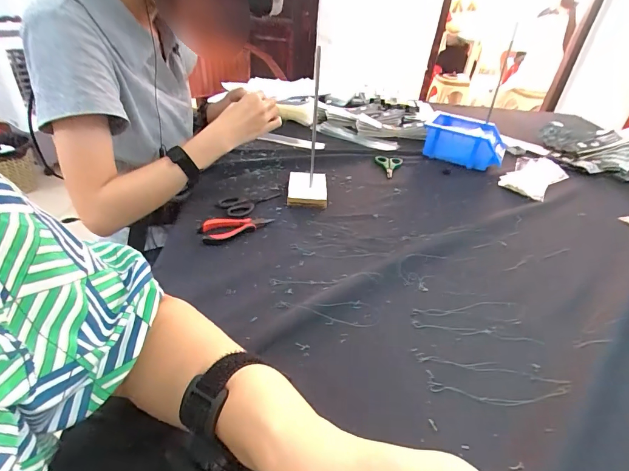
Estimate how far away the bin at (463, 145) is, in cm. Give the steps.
Edges: (426, 134), (505, 151)
Actual span across the view: about 18.8 cm
Span in the image = sqrt((505 - 426)^2 + (151 - 134)^2) = 81 px
Focal length: about 370 px
Depth = focal length * actual span / span in the image = 370 * 18.8 / 81 = 85.9 cm
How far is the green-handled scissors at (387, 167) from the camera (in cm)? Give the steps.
Edges: (374, 161), (403, 161)
Actual span across the view: about 6.1 cm
Span in the image = 403 - 374 = 29 px
Depth = focal length * actual span / span in the image = 370 * 6.1 / 29 = 77.8 cm
